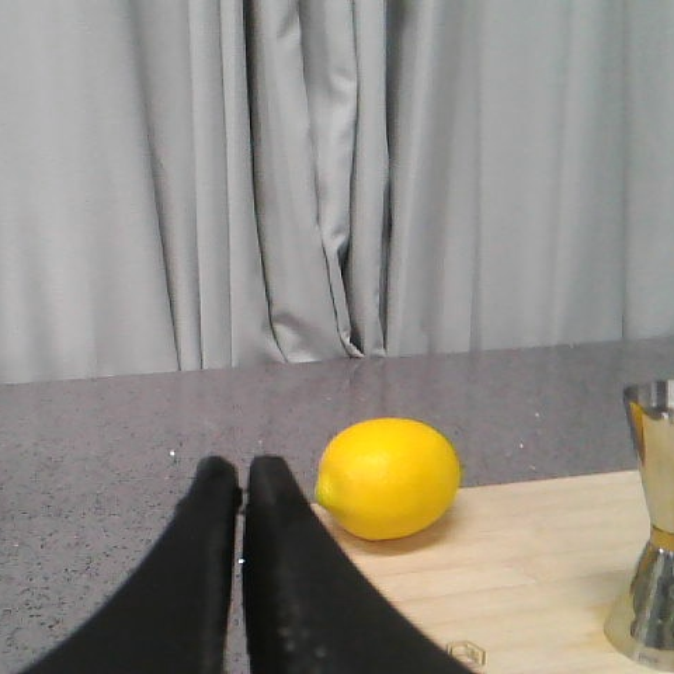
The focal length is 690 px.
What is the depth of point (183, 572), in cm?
7.8
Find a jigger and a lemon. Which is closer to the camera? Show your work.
Jigger: pixel (646, 625), depth ≈ 30.3 cm
Lemon: pixel (391, 471), depth ≈ 36.6 cm
Depths: 30.3 < 36.6
Answer: jigger
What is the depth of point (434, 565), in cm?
36.9
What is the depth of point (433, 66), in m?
0.696
